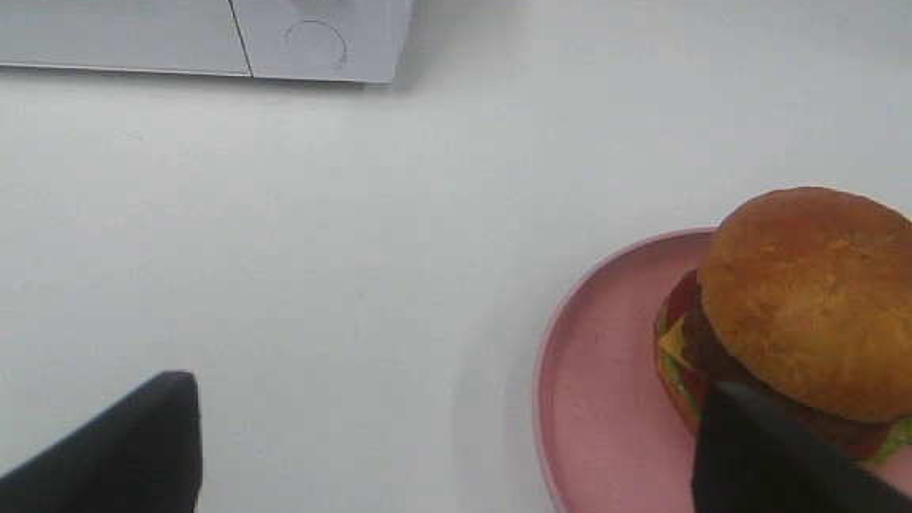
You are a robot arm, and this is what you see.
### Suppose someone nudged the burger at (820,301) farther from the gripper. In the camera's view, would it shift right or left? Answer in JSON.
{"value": "right"}

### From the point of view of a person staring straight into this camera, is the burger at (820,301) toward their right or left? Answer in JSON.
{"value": "left"}

